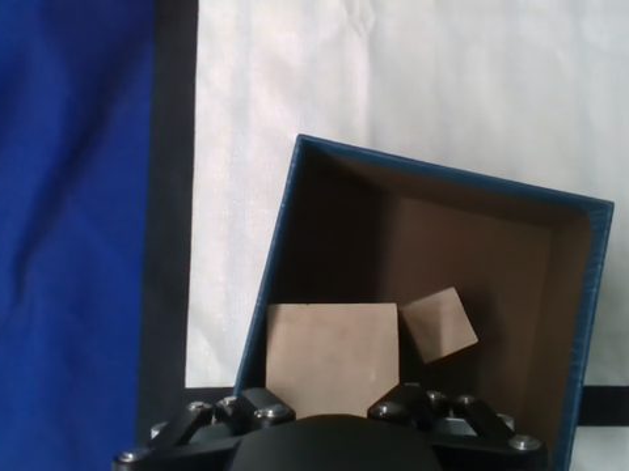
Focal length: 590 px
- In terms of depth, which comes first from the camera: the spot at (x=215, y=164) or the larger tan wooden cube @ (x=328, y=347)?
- the larger tan wooden cube @ (x=328, y=347)
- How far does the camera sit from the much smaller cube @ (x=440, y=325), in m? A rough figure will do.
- 0.30 m
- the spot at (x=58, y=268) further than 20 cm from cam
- yes
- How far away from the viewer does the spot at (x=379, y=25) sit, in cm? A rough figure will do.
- 35 cm
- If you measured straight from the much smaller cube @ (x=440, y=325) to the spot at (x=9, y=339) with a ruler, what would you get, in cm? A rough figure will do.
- 23 cm
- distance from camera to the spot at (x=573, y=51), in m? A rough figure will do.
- 0.34 m
